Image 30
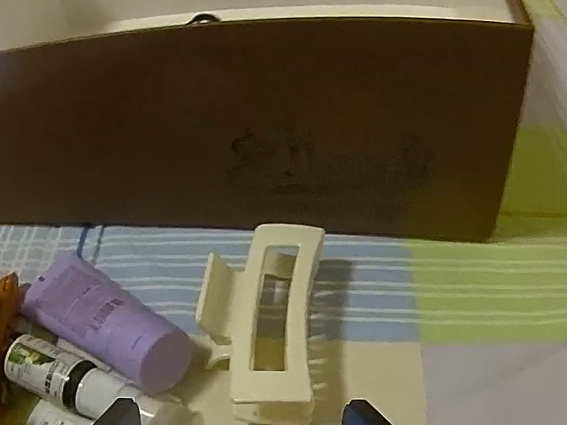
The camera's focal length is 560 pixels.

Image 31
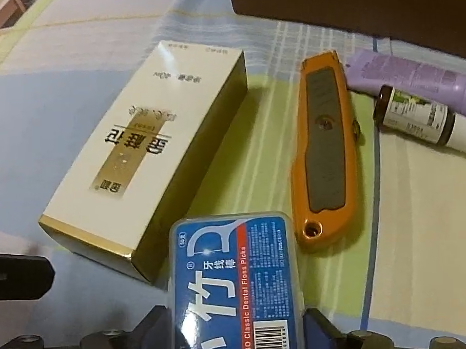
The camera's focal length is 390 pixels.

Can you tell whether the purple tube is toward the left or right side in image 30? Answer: left
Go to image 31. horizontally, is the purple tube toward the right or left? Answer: right
